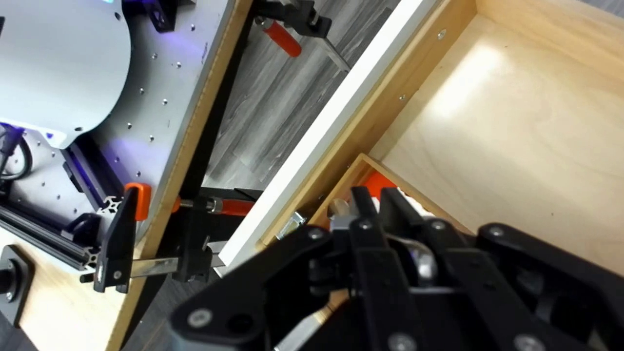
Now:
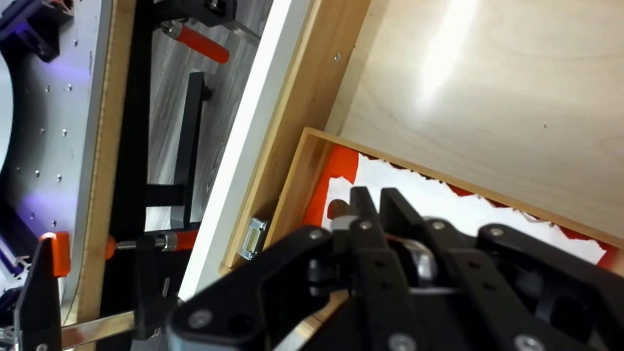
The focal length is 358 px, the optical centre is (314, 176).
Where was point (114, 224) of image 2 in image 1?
[183, 187]
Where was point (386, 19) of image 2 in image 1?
[452, 76]
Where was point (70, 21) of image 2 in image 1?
[192, 6]
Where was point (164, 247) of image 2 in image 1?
[211, 210]
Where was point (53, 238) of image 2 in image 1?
[140, 189]
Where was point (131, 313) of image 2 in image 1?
[177, 259]
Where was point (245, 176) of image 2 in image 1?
[301, 178]
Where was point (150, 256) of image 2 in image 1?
[200, 216]
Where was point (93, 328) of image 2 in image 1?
[148, 265]
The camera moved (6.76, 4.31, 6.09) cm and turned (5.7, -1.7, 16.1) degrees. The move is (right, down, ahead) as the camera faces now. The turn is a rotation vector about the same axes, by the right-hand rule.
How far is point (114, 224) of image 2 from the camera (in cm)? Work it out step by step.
Same point in image 1: (183, 187)
Lens distortion: small
Without the rotation = (183, 187) rotated by (-5.7, 1.7, -16.1) degrees = (206, 257)
Parallax in x = 206 - 114 = 92 px
Pixels from centre = 206 - 314 = -108 px
Depth = (focal length × move right - pixels from centre × move ahead) / parallax = (358 × 6.76 - (-108) × 6.09) / 92 = (2420.08 - (-657.72)) / 92 = 3077.8 / 92 = 33.5 cm
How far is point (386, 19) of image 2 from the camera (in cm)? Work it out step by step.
Same point in image 1: (452, 76)
Lens distortion: small
Without the rotation = (452, 76) rotated by (-5.7, 1.7, -16.1) degrees = (432, 77)
Parallax in y = 77 - 19 = 58 px
Pixels from centre = 77 - 176 = -99 px
Depth = (focal length × move down - pixels from centre × move ahead) / parallax = (358 × 4.31 - (-99) × 6.09) / 58 = (1542.98 - (-602.91)) / 58 = 2145.89 / 58 = 37.0 cm
